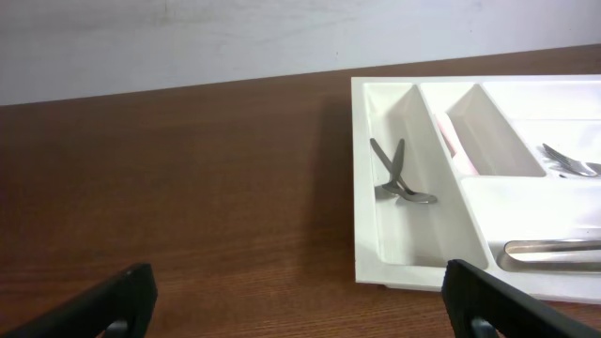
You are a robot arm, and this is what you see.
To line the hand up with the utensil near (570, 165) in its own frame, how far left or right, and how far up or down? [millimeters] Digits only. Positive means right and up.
[307, -75]
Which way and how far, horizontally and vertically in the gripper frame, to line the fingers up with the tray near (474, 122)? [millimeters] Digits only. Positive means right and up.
[232, -50]
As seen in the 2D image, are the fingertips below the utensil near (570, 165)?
yes
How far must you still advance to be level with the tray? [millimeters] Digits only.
324
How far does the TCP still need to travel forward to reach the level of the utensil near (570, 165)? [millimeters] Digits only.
241
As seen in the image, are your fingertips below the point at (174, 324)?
no
